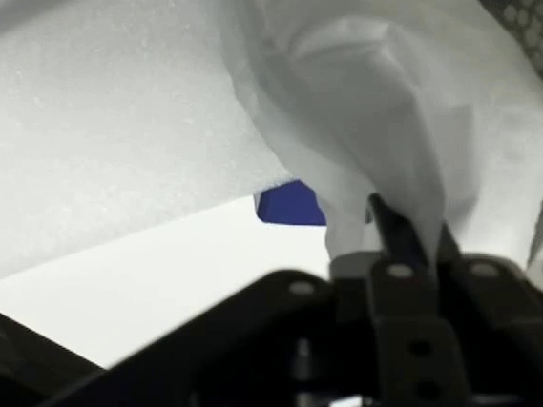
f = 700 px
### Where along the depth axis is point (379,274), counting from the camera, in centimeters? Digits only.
12.8

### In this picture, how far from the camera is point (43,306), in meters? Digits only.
0.441

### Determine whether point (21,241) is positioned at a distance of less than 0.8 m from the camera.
Yes

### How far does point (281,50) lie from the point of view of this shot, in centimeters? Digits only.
16.7

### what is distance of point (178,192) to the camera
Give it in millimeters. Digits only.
327

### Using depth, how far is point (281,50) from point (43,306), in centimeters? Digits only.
32.6

